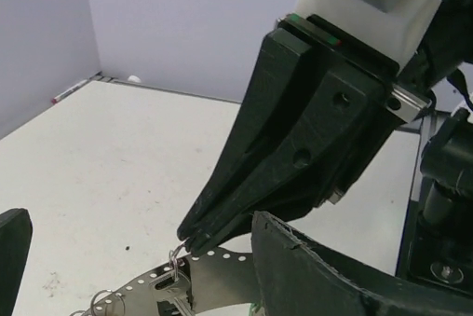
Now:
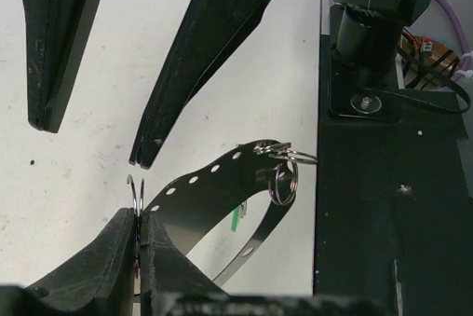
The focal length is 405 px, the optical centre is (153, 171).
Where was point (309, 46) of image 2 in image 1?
[396, 207]
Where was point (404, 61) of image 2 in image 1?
out of view
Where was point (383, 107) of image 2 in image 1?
[464, 280]
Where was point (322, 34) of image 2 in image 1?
[411, 200]
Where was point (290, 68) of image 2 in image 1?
[375, 223]
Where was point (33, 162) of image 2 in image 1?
[128, 248]
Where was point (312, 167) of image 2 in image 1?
out of view
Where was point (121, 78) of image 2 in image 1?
hidden
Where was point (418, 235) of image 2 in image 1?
out of view
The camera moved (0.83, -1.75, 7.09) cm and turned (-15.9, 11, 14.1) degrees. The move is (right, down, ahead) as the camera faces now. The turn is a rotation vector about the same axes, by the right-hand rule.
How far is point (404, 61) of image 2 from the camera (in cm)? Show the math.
Same point in image 1: out of view, so can't triangulate
Depth ≈ 46.2 cm
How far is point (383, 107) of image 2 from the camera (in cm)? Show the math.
Same point in image 1: (464, 280)
Lens distortion: too large to triangulate
Depth ≈ 41.9 cm
